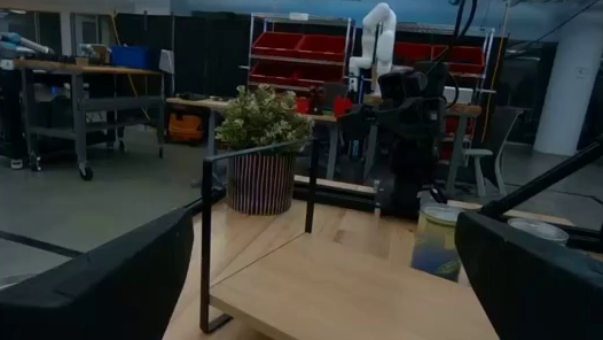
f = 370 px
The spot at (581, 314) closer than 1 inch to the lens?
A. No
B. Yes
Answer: A
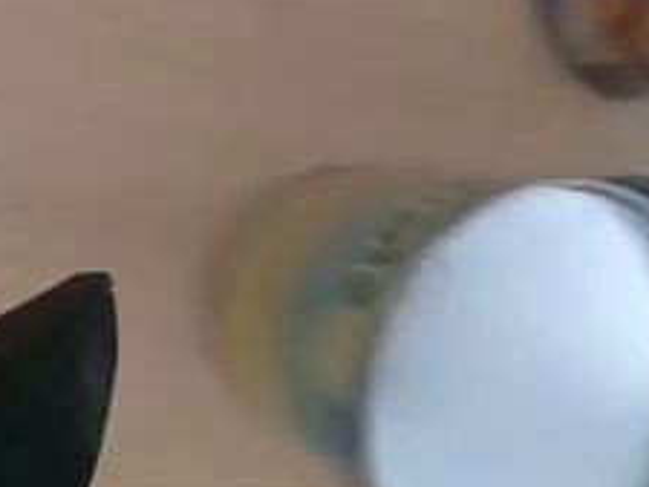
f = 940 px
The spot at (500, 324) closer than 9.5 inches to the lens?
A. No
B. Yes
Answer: B
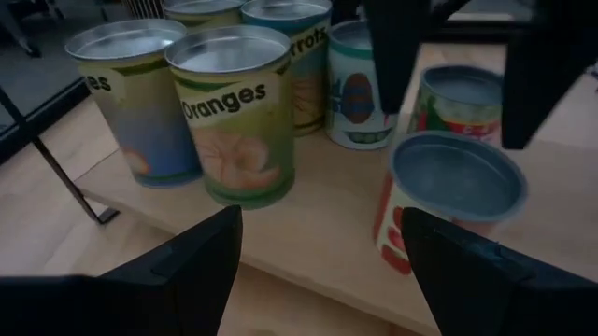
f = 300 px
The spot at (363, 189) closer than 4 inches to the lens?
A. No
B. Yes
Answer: A
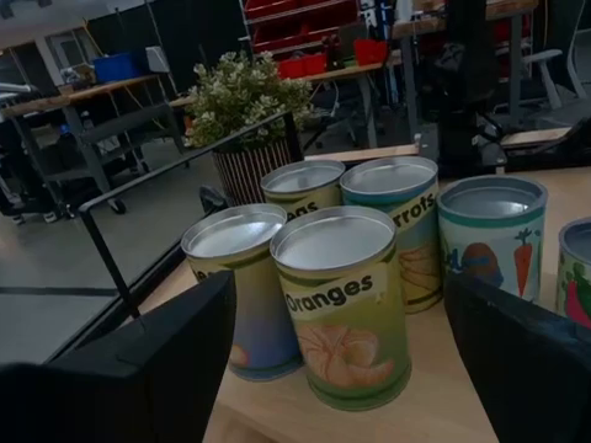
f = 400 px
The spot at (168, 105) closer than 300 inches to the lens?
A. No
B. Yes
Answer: B
